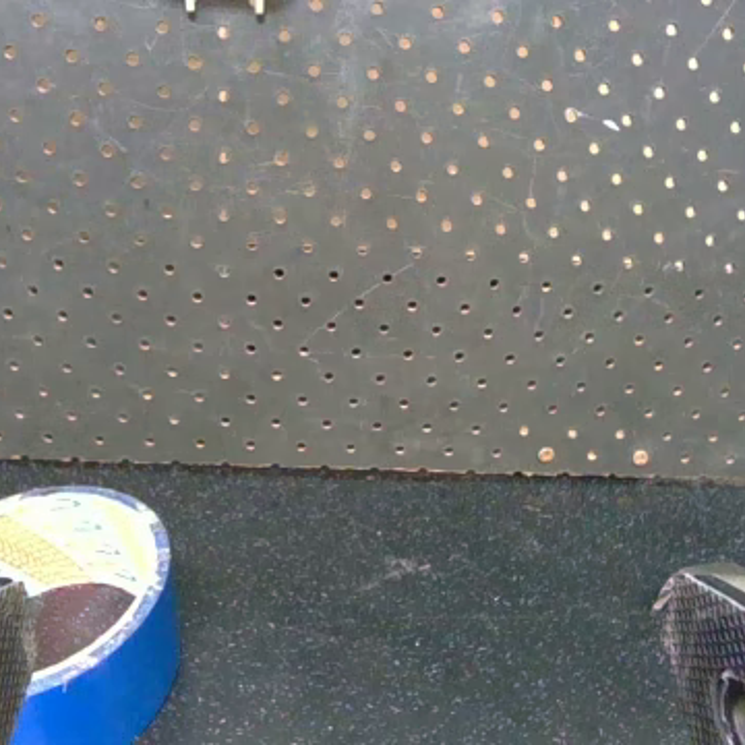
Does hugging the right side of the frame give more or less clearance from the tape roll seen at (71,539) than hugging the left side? More
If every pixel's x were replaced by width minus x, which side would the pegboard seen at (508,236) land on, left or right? Left
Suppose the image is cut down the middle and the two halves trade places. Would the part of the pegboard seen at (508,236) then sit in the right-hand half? No
